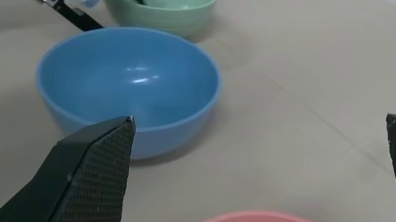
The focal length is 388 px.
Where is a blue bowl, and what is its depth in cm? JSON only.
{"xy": [127, 86], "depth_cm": 33.3}
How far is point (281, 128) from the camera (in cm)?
35.4
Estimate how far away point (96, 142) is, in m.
0.078
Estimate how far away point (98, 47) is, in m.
0.315
